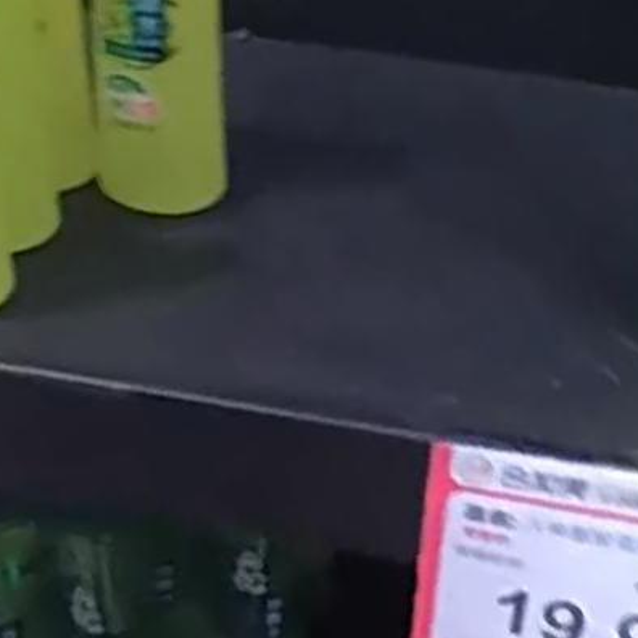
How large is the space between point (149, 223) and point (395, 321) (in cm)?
10.5

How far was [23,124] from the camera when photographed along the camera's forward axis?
1.386ft

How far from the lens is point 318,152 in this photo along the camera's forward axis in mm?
505

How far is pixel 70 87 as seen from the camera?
1.479ft

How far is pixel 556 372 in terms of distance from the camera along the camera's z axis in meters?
0.393

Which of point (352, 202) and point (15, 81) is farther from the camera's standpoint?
point (352, 202)

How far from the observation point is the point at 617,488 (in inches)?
12.92

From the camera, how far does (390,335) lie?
407 millimetres

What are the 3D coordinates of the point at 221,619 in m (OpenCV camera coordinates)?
(-0.044, 0.138, 0.585)

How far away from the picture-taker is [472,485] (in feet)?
1.111

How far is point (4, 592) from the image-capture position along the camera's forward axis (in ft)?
1.815

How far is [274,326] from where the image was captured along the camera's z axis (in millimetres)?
402

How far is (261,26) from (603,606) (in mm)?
334

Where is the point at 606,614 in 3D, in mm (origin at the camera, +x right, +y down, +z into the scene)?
(82, 84, 352)

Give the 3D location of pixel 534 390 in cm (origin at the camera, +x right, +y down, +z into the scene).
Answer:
(6.8, 2.3, 38.2)

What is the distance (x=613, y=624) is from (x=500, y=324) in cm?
10.6

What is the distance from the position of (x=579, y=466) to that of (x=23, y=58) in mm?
231

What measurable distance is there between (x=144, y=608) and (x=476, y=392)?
10.10 inches

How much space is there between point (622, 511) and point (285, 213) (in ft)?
0.613
